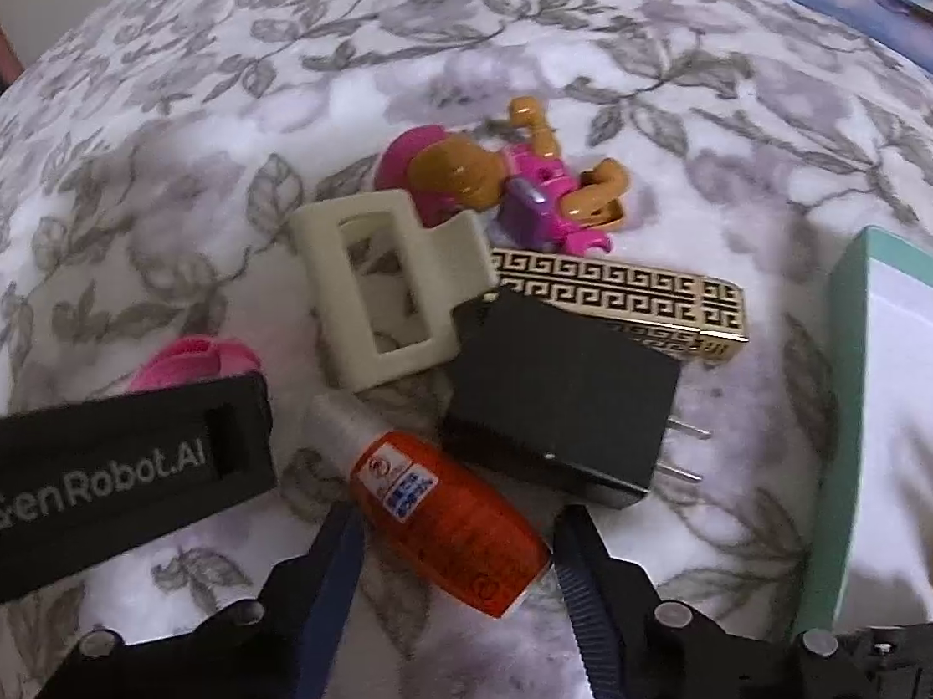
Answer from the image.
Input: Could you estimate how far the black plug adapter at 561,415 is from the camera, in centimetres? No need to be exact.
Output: 12 cm
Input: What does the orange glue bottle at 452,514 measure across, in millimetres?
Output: 26 mm
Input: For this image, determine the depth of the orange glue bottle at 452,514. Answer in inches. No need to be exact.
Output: 5 in
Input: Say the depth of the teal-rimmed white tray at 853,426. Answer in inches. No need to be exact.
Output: 4 in
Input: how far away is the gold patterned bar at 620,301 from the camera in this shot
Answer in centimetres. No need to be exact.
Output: 14 cm
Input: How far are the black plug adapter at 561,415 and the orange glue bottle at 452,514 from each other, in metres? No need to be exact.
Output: 0.03 m
